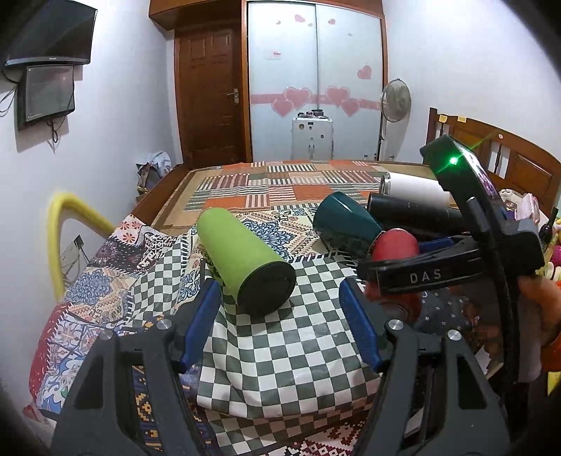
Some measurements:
**Depth estimate for the red cup at (394,246), please. Tell me briefly.**
Somewhere near 20.5 cm.

**Depth to the green cup at (245,260), please. Tell me briefly.**
The depth is 19.7 cm.

**Which one is less deep in the scene, the surface at (201,362) or the dark teal cup at (345,219)? Tell me briefly.**
Should be the surface at (201,362).

**What's the camera's distance to the surface at (324,400)? Tell me briefly.**
The camera is 13.2 cm from the surface at (324,400).

**If I'm looking through this camera, how far away is the surface at (283,207)? Tell me briefly.**
Roughly 84.5 cm.

**How far is the green cup at (245,260) from the surface at (126,232)? Tell me briefly.**
Just about 54.4 cm.

